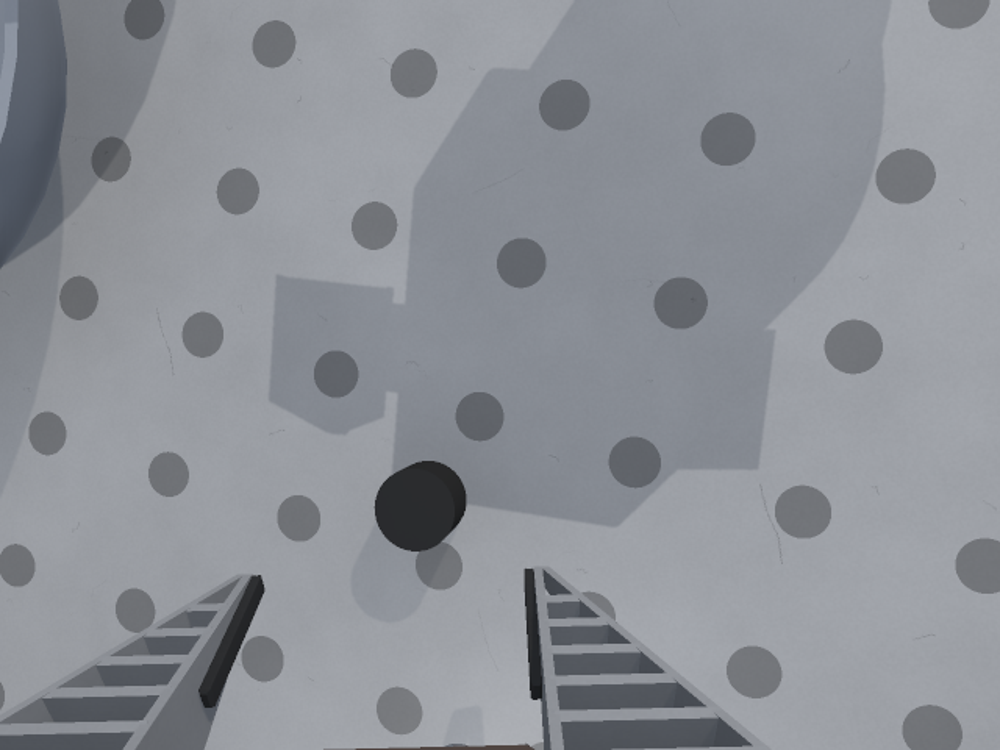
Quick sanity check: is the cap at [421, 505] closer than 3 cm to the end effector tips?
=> Yep
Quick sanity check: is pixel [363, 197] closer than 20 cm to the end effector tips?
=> Yep
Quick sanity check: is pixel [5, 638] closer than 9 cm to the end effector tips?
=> Nope
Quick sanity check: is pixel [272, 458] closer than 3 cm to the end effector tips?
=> Nope
